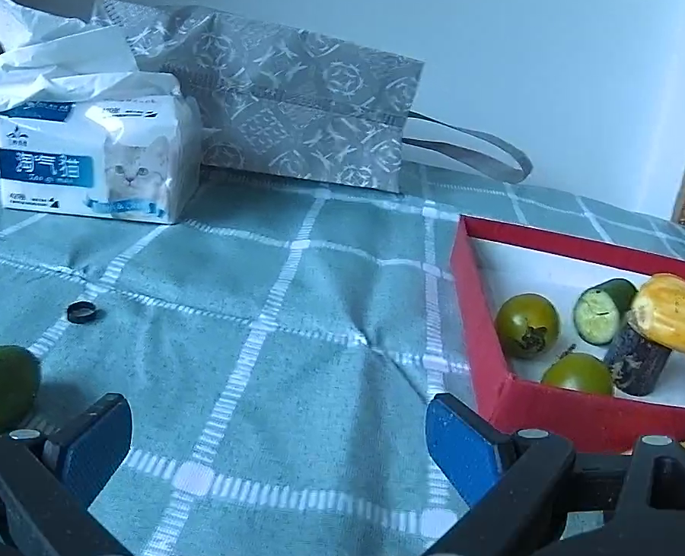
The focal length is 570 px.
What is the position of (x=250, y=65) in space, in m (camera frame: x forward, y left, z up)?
(0.448, 0.075, 0.178)

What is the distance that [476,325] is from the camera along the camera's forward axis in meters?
0.267

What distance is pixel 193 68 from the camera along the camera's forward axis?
43.6cm

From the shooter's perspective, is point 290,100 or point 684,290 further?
point 290,100

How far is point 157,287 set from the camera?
0.292 metres

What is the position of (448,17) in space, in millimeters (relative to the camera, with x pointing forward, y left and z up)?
(690, -147, 341)

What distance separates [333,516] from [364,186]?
0.324 m

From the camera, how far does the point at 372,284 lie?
13.34 inches

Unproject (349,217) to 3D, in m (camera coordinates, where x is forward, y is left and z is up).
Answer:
(0.426, -0.006, 0.045)

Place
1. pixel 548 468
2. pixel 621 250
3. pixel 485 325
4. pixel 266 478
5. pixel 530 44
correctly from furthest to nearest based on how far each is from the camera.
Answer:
pixel 530 44, pixel 621 250, pixel 485 325, pixel 266 478, pixel 548 468

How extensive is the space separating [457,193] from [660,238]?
23.5cm

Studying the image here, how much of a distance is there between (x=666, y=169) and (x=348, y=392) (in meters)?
0.678

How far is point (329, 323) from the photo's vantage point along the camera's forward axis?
28.9cm

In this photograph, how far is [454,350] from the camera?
291 mm

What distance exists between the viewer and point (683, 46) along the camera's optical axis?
0.649 m

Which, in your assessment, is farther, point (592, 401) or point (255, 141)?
point (255, 141)

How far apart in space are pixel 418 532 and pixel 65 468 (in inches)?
5.10

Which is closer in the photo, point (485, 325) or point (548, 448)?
point (548, 448)

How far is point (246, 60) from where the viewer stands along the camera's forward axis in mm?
446

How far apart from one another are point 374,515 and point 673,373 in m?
0.218

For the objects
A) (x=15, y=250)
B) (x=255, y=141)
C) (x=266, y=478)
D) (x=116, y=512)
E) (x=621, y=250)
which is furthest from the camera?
(x=255, y=141)

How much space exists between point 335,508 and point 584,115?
707 mm

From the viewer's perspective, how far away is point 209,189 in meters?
0.437
